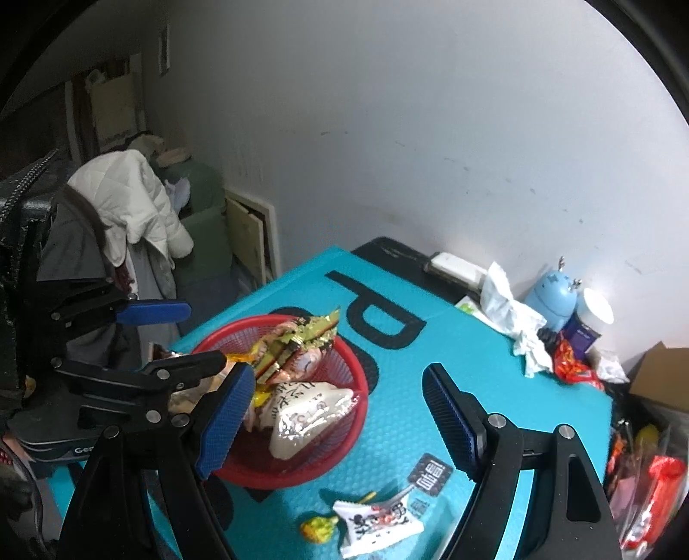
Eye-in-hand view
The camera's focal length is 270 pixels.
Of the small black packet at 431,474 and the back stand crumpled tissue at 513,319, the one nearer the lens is the small black packet.
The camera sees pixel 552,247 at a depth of 0.321 m.
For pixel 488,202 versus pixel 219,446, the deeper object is pixel 488,202.
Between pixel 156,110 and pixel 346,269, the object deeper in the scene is pixel 156,110.
